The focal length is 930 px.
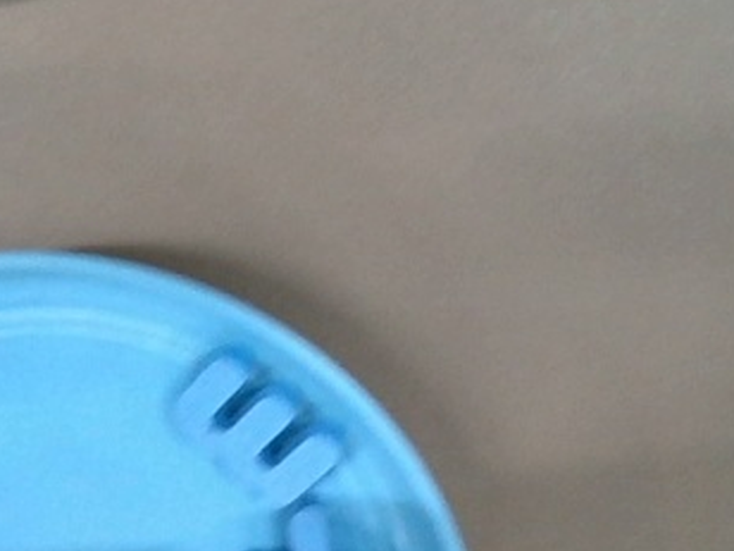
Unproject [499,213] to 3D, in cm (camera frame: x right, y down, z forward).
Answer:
(2.9, -1.4, 21.7)

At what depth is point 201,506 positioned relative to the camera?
213 mm

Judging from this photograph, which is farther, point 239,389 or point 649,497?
point 649,497

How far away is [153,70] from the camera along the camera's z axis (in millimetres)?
204

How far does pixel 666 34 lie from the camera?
0.214 meters

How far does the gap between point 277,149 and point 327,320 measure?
0.042m

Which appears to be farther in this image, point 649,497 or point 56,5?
point 649,497

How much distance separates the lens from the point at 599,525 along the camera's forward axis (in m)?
0.234

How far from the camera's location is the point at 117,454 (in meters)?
0.211

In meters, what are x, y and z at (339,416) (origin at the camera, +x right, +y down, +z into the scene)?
(-0.006, 0.031, 0.203)

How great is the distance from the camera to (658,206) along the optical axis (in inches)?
8.69

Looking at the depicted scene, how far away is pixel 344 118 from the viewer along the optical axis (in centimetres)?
21.0

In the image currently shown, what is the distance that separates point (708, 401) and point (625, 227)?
0.048 metres

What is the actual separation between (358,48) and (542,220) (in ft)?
0.188

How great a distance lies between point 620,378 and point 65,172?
0.139 metres

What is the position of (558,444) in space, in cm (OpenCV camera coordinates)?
(4.6, 4.1, 22.9)

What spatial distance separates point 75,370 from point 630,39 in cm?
14.4

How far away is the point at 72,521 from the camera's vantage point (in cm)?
21.5

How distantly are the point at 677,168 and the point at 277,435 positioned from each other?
109 millimetres

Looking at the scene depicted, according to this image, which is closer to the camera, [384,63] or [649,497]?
[384,63]

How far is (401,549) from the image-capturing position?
20.9 cm
